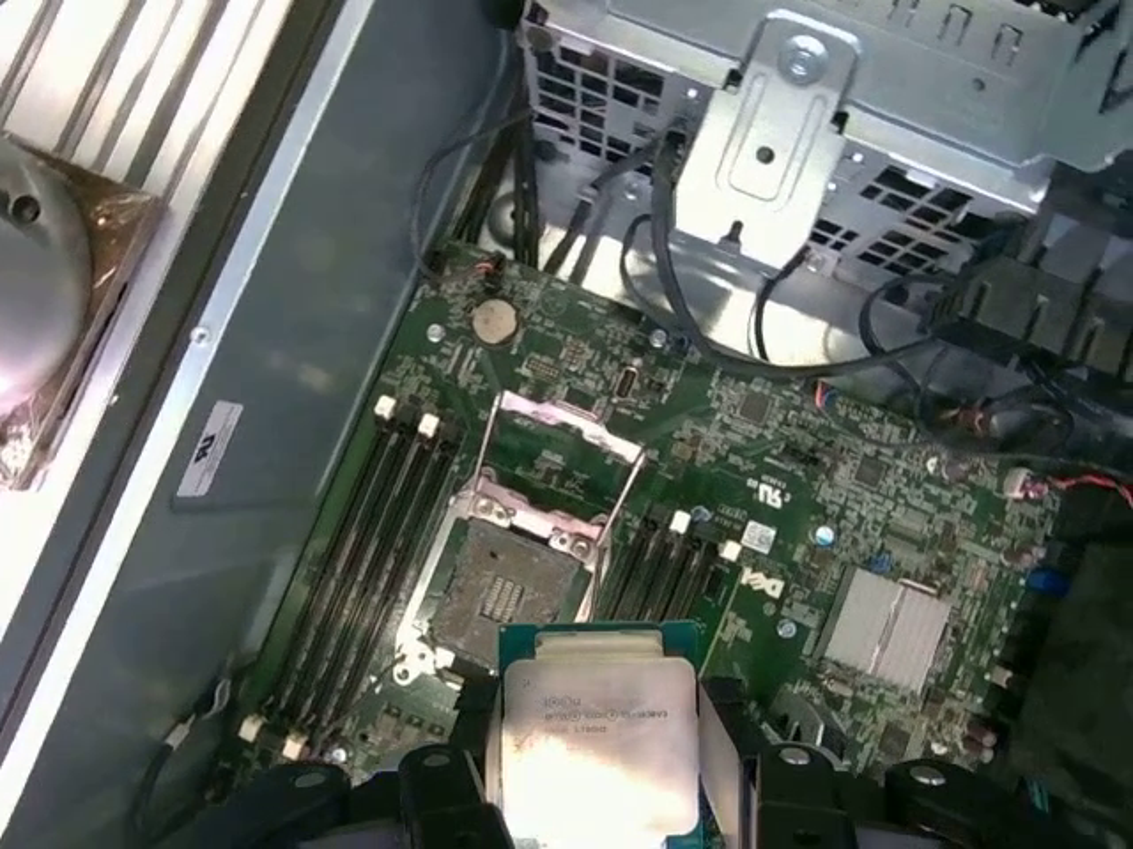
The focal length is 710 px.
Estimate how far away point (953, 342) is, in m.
0.27
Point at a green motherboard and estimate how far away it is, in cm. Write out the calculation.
Pixel: (843, 570)
Endpoints: (329, 496), (980, 759)
Size in pixels = √((980 − 329)² + (759 − 496)²) = 702 px
True size ≈ 30.7 cm
Distance from the camera = focal length × true size ÷ size in pixels = 710 × 30.7 ÷ 702 = 31.0 cm
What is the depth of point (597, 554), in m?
0.31
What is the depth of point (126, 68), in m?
0.36
